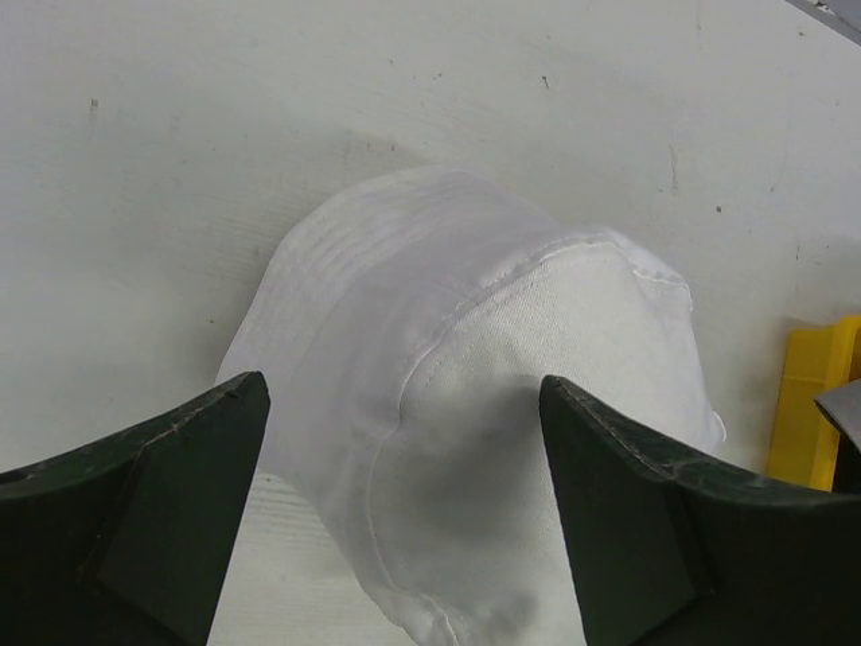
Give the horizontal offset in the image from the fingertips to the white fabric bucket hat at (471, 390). right 0.8 inches
